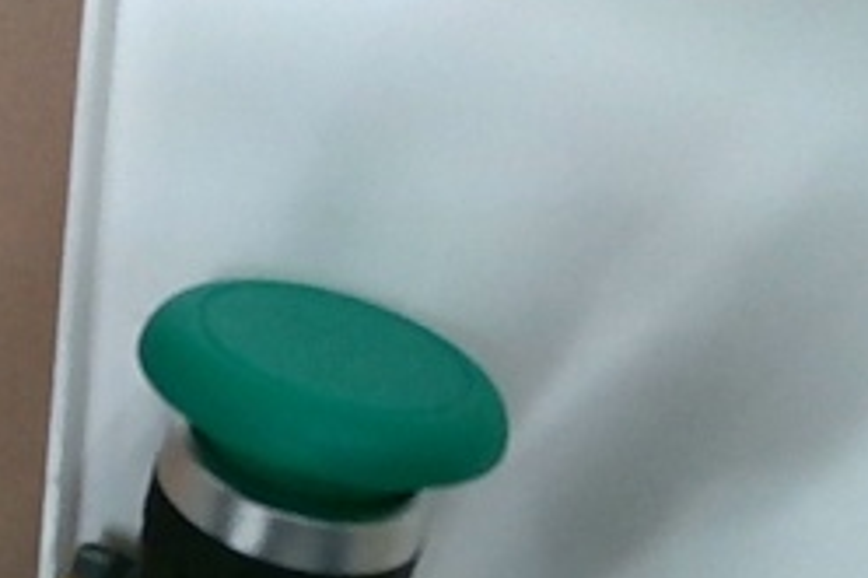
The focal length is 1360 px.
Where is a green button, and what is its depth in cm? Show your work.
Location: (323, 401)
Opposite edges: (141, 352), (497, 454)
Span in the image = √((497 − 141)² + (454 − 352)²) = 370 px
True span ≈ 3.8 cm
Depth = focal length × true span ÷ span in the image = 1360 × 3.8 ÷ 370 = 14.0 cm
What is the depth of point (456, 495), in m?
0.17
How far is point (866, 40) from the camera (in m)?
0.14
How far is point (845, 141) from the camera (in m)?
0.14
